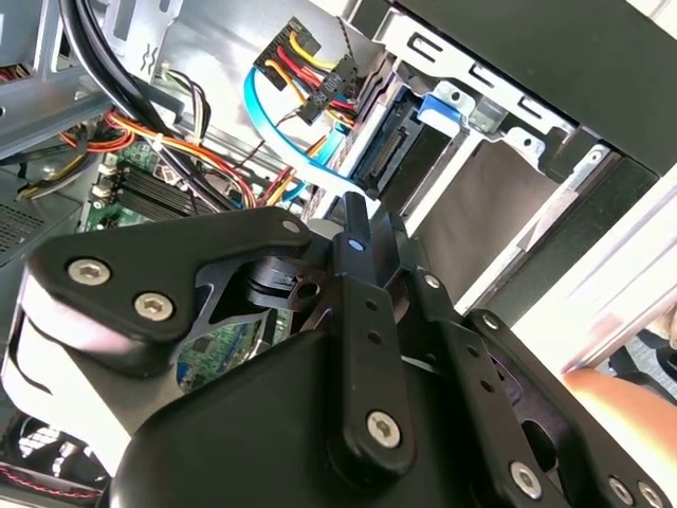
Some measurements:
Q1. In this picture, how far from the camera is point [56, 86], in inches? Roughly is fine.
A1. Maybe 9 in.

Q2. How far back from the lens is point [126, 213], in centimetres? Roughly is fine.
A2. Depth: 35 cm.

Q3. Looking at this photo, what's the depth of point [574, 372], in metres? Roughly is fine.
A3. Roughly 0.45 m from the viewpoint.

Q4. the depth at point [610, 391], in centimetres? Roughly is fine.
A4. Around 42 cm.

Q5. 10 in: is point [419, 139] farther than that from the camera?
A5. no

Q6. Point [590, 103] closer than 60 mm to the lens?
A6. no

